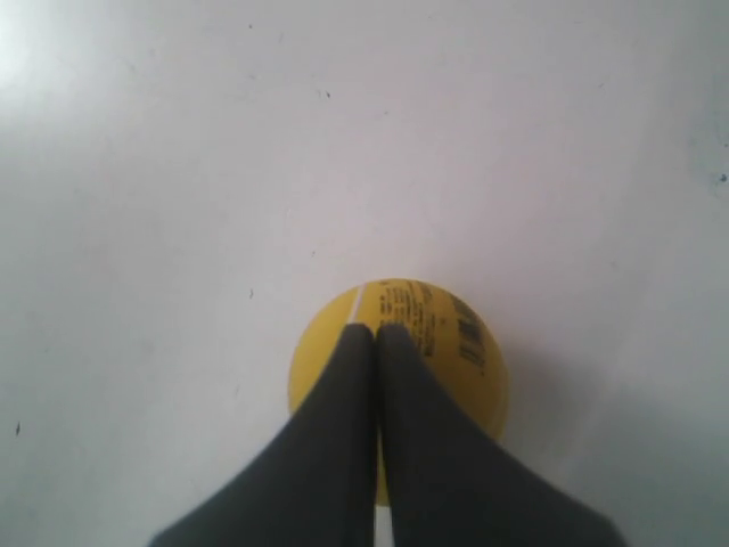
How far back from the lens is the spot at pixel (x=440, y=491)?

0.063 meters

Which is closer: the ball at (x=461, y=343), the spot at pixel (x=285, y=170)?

the ball at (x=461, y=343)

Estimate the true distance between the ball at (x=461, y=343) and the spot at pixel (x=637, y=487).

0.068 meters

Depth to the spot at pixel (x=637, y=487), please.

0.149 meters

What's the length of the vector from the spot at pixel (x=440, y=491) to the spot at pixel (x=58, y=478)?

0.204 meters

